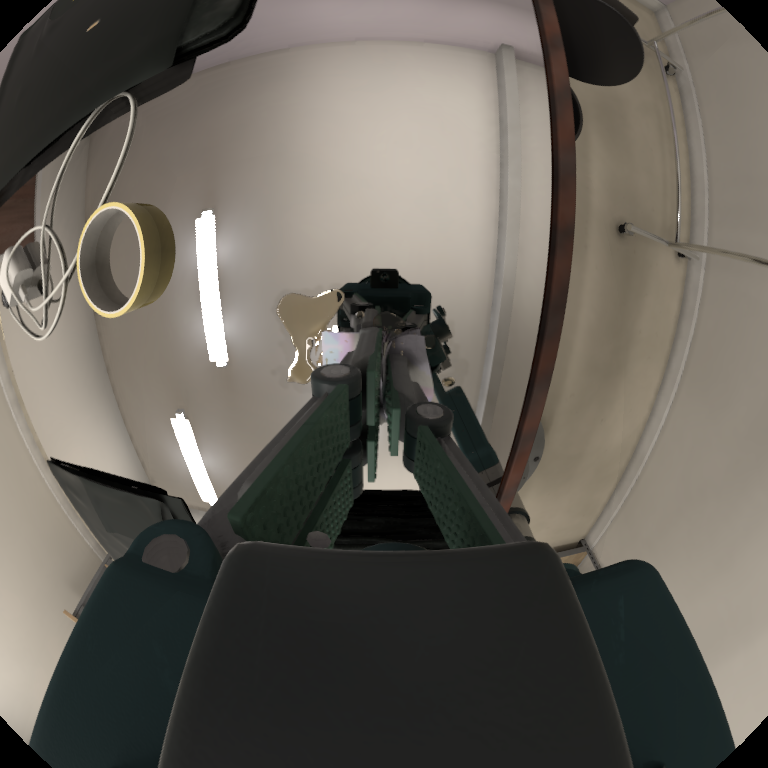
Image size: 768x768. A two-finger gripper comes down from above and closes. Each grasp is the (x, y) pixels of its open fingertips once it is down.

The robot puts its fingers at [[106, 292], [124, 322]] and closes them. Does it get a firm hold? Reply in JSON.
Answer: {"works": false, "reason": "finger_hits_object"}

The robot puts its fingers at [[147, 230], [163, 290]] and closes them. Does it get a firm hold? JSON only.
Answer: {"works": false, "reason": "finger_hits_object"}

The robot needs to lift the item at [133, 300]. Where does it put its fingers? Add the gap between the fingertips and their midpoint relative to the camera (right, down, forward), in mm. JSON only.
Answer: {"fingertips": [[119, 227], [121, 189]], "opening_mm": 29, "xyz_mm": [-192, -128, 136]}

